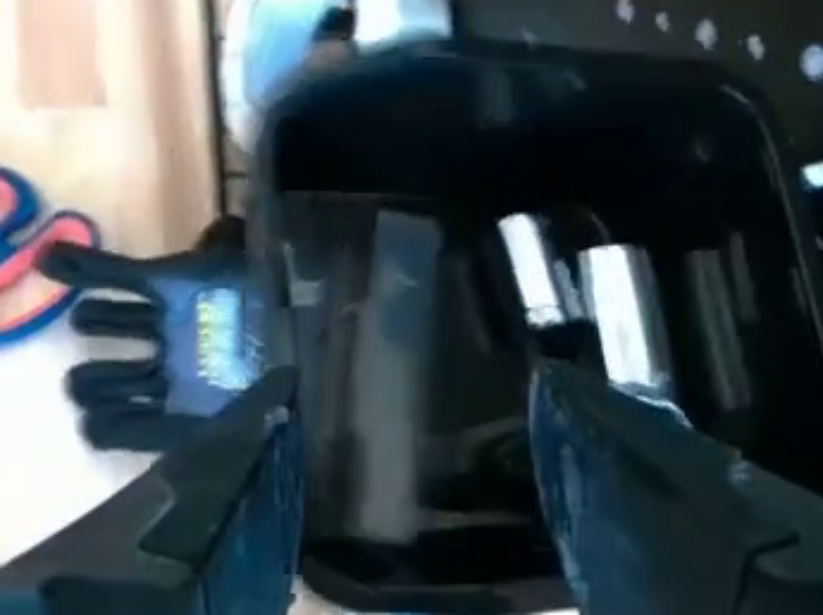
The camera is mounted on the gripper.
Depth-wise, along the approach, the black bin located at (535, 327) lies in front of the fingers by 0.062 meters.
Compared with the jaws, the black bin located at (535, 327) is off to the right.
